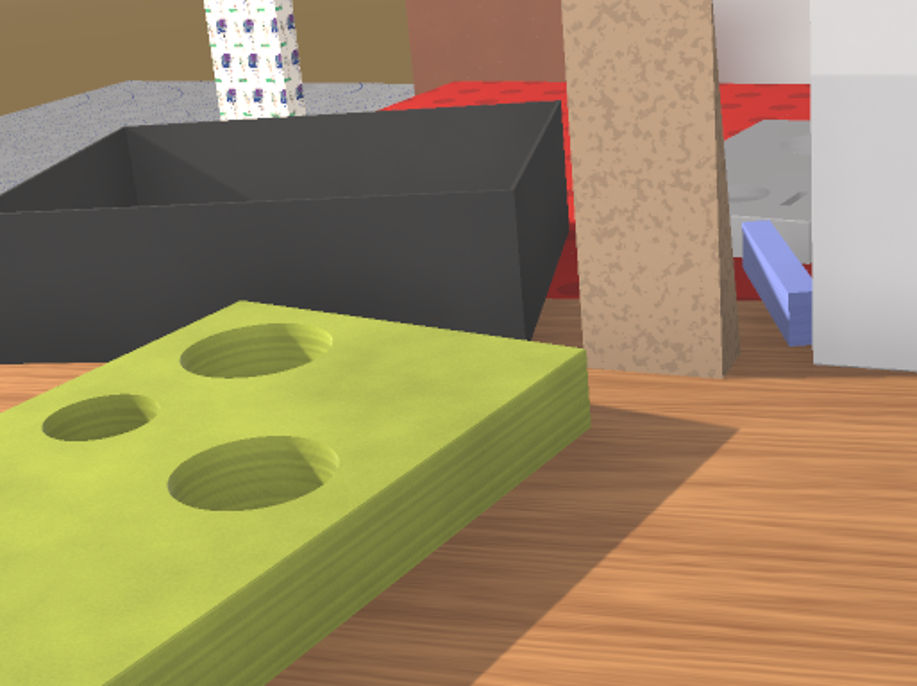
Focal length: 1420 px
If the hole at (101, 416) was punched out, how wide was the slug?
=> 4 cm
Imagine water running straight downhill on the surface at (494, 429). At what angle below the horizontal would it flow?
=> 90 degrees
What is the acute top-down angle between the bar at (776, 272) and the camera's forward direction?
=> 3 degrees
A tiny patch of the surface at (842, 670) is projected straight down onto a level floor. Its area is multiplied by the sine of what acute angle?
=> 90 degrees
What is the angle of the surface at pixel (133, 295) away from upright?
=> 0 degrees
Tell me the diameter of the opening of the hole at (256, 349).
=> 5 cm
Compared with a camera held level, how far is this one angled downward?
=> 20 degrees
